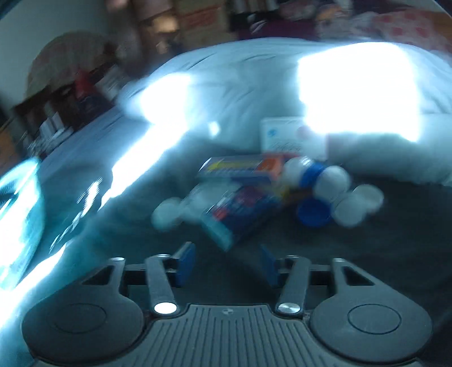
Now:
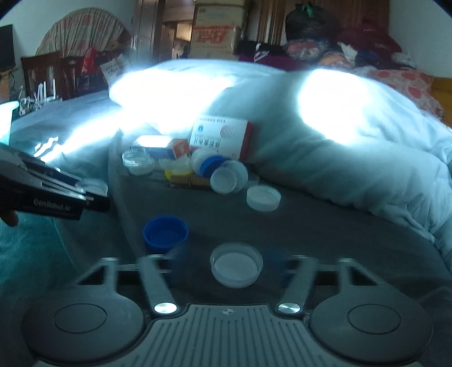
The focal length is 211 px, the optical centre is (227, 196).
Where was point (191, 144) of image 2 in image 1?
[266, 151]
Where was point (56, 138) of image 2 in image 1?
[100, 180]
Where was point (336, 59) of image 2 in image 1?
[331, 12]
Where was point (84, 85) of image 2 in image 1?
[87, 108]
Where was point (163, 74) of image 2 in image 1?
[187, 76]
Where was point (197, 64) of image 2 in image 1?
[207, 54]
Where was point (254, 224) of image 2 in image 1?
[372, 229]
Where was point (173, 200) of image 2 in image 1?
[291, 226]
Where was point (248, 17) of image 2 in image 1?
out of view
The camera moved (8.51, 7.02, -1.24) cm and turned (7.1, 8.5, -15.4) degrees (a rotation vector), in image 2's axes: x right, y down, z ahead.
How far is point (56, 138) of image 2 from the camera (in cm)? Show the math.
Match in image 1: (100, 180)
Lens distortion: too large to triangulate
Depth by eye ≈ 36.1 cm
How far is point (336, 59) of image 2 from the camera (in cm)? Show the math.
Match in image 1: (331, 12)
Lens distortion: too large to triangulate
Depth by eye ≈ 116.7 cm
